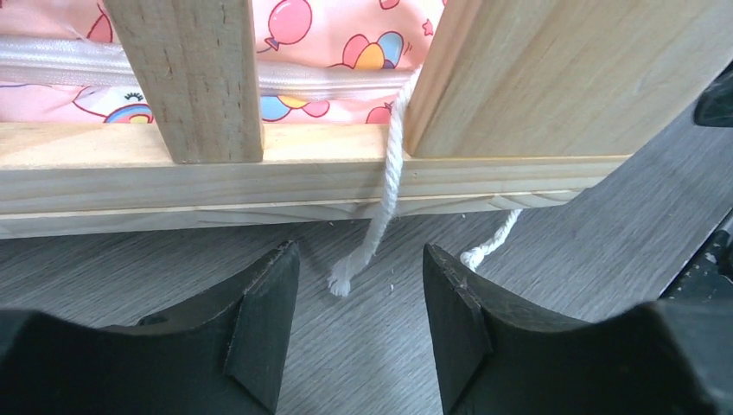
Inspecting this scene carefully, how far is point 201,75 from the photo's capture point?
81 millimetres

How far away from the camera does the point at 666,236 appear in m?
0.30

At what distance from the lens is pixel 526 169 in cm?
13.7

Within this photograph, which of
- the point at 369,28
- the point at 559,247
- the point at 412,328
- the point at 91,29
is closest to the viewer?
the point at 91,29

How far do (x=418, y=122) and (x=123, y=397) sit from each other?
95 millimetres

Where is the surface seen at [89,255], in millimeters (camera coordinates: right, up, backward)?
(-155, -25, -207)

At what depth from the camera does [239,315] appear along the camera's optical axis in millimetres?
80

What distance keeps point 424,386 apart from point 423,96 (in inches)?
6.54

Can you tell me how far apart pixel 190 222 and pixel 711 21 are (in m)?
0.16

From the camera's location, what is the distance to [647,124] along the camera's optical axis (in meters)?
0.12

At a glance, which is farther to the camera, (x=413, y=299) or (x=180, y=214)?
(x=413, y=299)

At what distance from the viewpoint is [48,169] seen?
101 millimetres

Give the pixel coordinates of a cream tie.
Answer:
[391, 184]

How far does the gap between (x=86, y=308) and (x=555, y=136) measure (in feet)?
0.77

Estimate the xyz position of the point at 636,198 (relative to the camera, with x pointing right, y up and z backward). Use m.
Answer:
(0.228, 0.010, -0.311)

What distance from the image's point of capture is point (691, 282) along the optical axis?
278mm

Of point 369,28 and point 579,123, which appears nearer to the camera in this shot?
point 579,123

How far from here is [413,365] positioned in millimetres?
212
